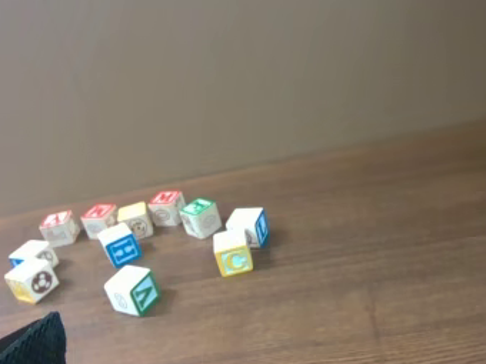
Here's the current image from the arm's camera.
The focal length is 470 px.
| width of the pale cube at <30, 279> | 1.6 in. |
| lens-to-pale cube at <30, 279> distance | 17.3 in. |
